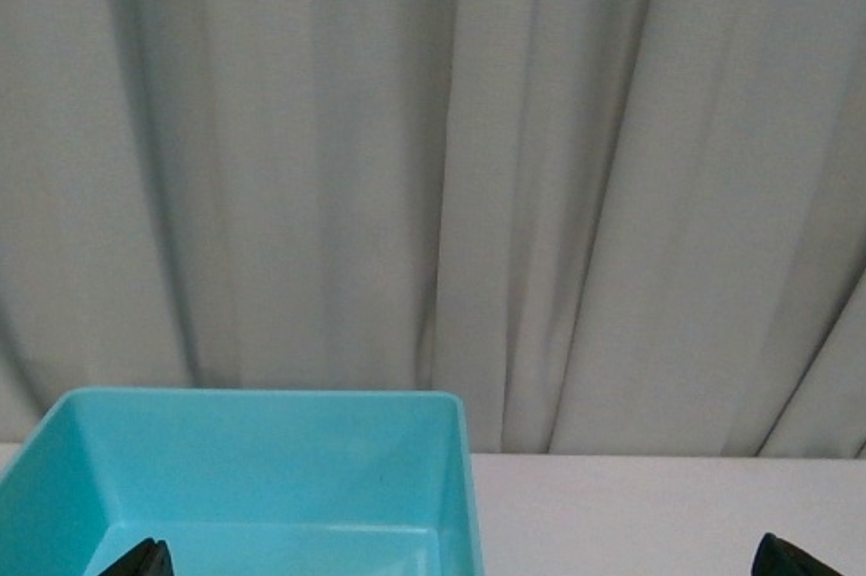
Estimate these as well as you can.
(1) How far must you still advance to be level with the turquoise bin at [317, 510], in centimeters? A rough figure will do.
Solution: Close to 29cm.
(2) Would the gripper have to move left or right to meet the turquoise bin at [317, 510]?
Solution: The answer is left.
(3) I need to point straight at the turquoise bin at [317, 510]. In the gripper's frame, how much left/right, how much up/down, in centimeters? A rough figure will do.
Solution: It's 5cm left and 23cm down.
